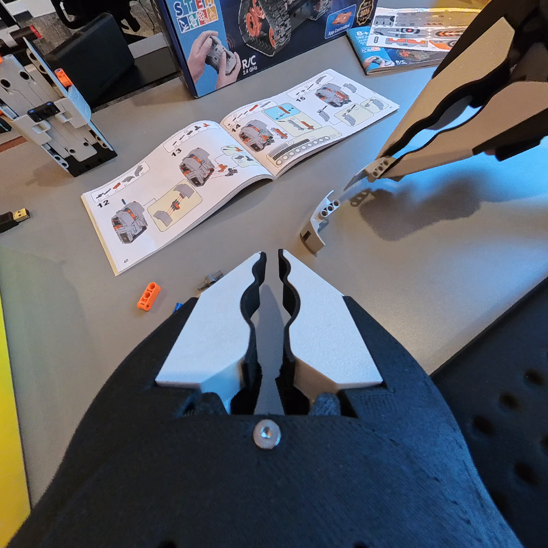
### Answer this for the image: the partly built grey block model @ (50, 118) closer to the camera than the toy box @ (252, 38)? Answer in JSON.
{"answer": true}

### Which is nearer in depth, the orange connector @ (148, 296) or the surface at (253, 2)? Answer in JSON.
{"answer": "orange connector @ (148, 296)"}

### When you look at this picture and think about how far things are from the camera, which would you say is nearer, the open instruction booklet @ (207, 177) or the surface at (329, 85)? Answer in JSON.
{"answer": "open instruction booklet @ (207, 177)"}

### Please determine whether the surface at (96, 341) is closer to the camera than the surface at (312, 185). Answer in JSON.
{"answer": true}

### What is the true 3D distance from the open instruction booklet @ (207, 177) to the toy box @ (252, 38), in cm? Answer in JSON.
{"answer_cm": 22.7}

